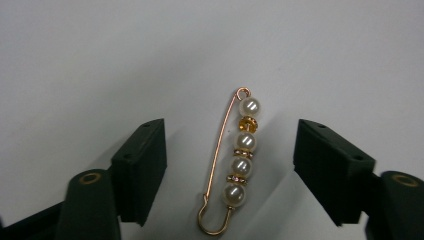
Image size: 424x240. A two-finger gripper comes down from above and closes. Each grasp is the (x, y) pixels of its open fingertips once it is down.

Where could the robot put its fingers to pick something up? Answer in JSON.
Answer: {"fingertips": [[212, 123], [275, 170]]}

